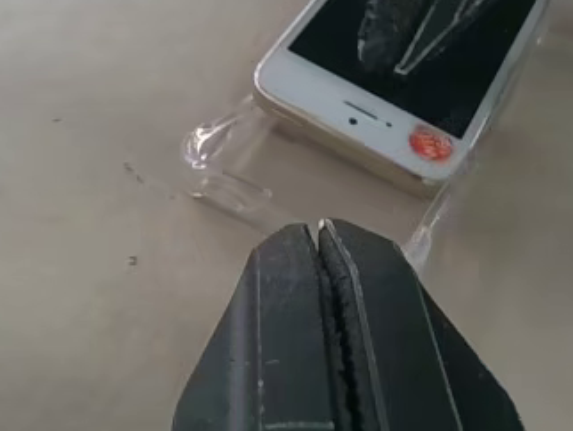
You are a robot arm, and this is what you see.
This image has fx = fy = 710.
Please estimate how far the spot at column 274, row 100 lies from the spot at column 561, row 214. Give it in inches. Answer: Looks like 3.1 inches.
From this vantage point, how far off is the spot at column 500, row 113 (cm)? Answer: Looks like 20.1 centimetres.
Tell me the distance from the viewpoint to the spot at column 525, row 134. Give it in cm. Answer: I'd say 19.7 centimetres.
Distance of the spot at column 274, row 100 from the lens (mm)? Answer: 178 millimetres from the camera.
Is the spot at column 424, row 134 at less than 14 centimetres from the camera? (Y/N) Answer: N.
